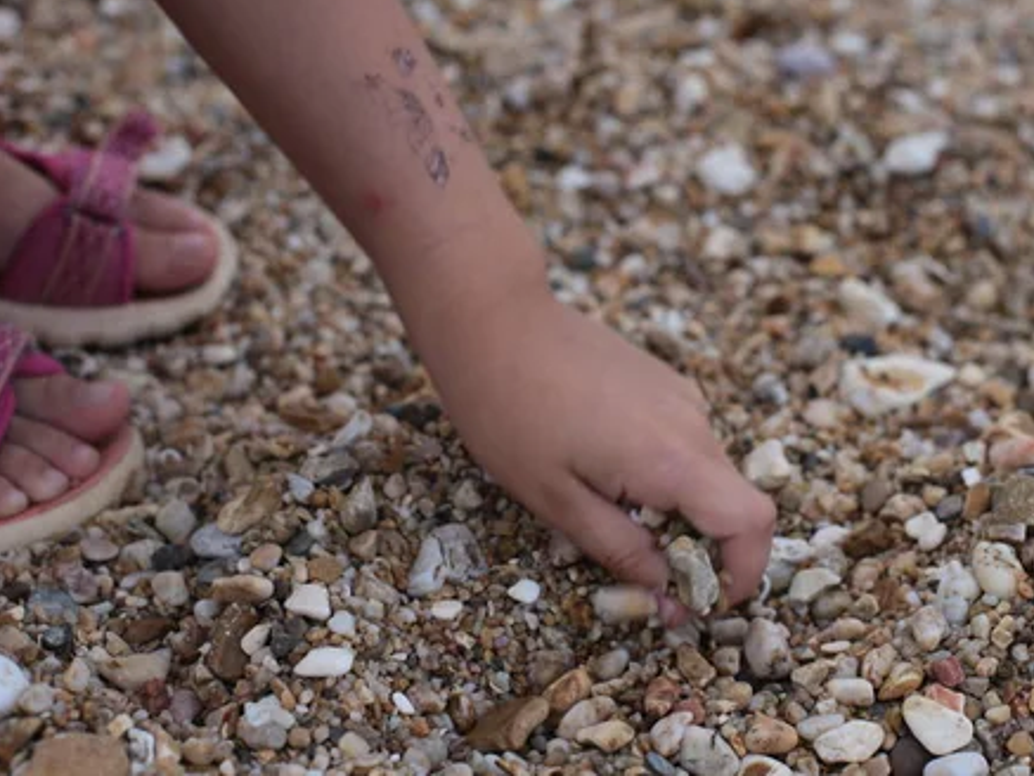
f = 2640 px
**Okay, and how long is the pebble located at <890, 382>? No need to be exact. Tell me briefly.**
Around 3 cm long.

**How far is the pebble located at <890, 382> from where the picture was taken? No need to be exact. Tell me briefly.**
Around 74 cm.

